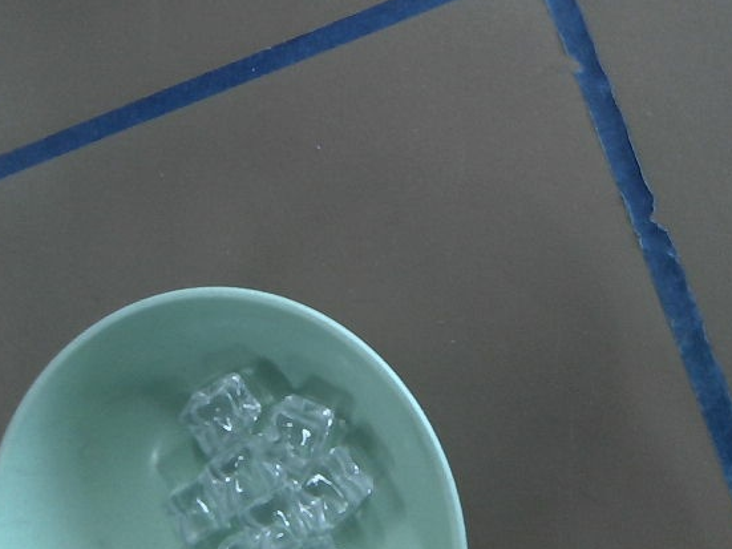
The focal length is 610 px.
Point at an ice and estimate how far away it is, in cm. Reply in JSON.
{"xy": [221, 414], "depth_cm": 20.7}
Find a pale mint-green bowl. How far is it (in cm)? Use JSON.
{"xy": [79, 487], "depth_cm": 19.7}
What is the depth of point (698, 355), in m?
0.19
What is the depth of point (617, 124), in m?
0.21
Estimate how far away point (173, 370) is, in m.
0.20
